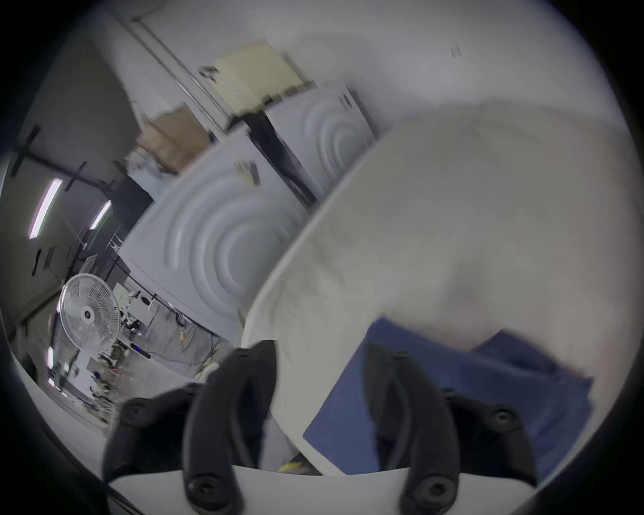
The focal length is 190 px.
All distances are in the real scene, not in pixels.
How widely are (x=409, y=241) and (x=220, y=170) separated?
1.804 ft

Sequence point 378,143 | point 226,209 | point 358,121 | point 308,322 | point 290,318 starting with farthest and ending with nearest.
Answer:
point 358,121, point 378,143, point 226,209, point 290,318, point 308,322

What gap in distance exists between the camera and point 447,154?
1.108 feet

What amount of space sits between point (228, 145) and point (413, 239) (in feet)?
1.93

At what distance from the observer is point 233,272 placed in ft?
1.88

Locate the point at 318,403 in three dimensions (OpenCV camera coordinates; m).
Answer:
(-0.005, 0.186, 0.198)

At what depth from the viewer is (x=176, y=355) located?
1528mm

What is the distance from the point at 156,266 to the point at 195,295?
15.1cm

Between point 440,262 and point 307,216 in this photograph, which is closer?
point 440,262

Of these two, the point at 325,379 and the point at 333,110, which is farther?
the point at 333,110

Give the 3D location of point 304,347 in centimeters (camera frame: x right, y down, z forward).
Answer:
(-2.6, 13.3, 26.6)

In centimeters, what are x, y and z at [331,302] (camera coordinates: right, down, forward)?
(1.4, 6.8, 28.9)

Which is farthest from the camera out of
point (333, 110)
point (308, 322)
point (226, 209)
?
point (333, 110)

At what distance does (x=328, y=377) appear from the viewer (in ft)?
0.70

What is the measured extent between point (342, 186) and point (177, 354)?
7.565 ft

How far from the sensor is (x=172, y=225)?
1.411ft

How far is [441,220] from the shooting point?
0.833 feet

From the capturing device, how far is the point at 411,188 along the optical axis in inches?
13.49

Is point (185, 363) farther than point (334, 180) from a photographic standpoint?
Yes

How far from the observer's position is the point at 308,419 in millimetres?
191

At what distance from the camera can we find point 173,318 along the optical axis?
1759mm

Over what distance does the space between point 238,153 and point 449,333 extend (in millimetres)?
676

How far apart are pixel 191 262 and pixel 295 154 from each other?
20.22 inches
